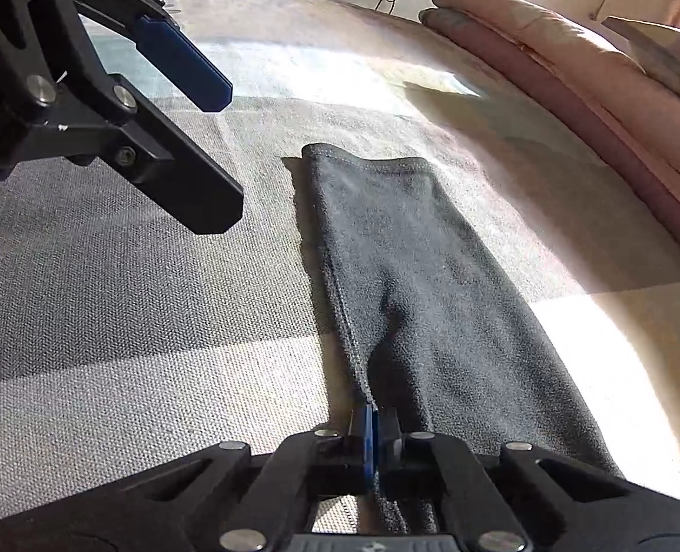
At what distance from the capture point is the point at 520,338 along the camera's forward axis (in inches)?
8.66

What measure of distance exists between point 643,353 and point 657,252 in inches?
9.54

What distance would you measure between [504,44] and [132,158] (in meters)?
0.93

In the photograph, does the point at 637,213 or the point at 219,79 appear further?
the point at 637,213

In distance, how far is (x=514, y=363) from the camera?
20.8 centimetres

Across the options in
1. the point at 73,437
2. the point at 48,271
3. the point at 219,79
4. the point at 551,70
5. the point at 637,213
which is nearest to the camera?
the point at 73,437

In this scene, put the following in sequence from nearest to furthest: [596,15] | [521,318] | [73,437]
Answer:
1. [73,437]
2. [521,318]
3. [596,15]

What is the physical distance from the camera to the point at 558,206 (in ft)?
1.27

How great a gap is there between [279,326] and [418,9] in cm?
177.4

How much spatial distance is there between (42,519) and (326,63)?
499mm

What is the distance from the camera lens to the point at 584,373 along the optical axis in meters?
0.23

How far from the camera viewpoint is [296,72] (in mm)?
411

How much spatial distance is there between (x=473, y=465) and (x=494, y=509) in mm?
19

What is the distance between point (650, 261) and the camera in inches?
15.52

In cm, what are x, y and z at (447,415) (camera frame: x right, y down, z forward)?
(4.5, 5.9, 17.4)

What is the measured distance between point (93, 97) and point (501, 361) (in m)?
0.20

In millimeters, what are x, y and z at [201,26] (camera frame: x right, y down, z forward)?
(-175, -309, 459)

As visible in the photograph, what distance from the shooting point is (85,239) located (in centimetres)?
18.3

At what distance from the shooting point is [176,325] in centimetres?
16.7

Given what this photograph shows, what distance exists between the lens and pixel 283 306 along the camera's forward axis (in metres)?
0.19

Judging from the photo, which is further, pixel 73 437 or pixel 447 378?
pixel 447 378

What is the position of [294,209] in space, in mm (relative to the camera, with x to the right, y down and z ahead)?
(-26, -37, 244)

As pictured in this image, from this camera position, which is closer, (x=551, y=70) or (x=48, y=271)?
(x=48, y=271)
